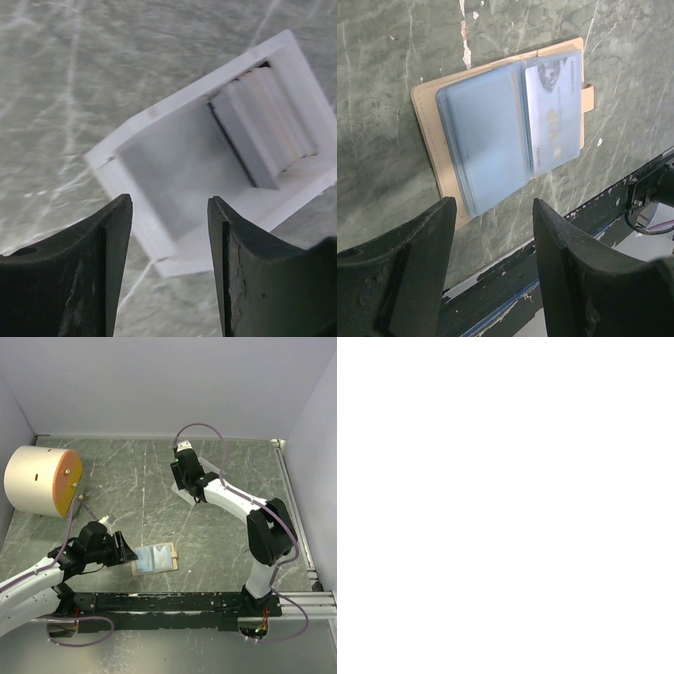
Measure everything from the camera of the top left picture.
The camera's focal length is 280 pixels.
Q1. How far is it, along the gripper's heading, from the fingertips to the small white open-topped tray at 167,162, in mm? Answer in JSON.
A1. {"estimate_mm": 88}

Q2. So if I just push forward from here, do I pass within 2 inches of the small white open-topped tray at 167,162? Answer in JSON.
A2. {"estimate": false}

